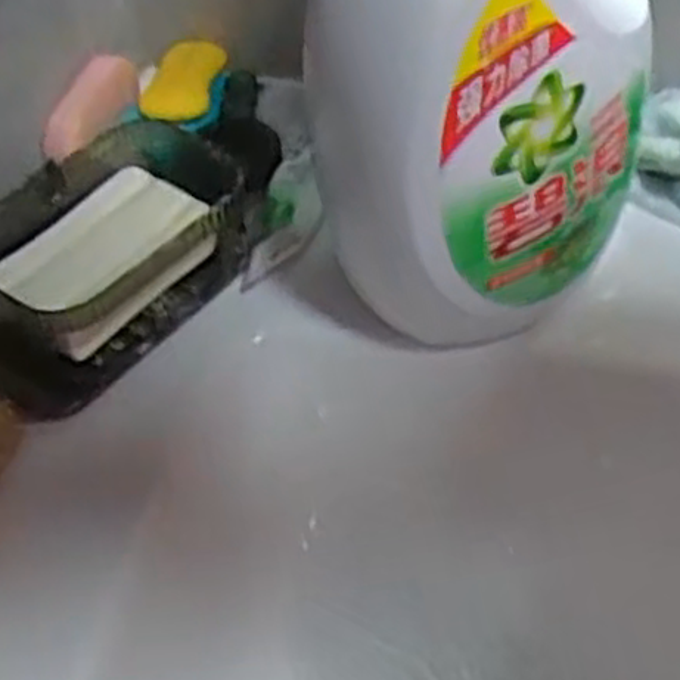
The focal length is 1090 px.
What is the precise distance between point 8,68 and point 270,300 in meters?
0.235

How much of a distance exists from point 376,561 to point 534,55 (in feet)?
0.851

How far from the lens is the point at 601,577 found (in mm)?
547

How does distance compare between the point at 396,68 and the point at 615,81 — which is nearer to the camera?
the point at 615,81

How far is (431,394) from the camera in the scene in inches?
21.63

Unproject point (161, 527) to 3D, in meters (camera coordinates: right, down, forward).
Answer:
(-0.082, 0.087, 0.516)

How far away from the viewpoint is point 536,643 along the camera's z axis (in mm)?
546

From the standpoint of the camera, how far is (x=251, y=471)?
1.786 feet

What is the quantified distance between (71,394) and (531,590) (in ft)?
0.811

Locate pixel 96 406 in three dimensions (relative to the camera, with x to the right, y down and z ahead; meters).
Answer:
(-0.117, 0.032, 0.538)

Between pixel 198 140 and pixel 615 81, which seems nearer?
pixel 615 81

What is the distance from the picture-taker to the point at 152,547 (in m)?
0.512

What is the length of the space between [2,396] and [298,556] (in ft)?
0.538

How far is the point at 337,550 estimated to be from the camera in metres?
0.543

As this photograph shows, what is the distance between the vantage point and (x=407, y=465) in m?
0.547

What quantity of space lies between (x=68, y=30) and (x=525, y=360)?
378mm

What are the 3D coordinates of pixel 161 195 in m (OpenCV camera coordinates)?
(-0.094, -0.076, 0.583)

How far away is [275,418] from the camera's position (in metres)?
0.555

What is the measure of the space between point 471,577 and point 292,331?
15.5cm

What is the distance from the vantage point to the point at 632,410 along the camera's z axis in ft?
1.777
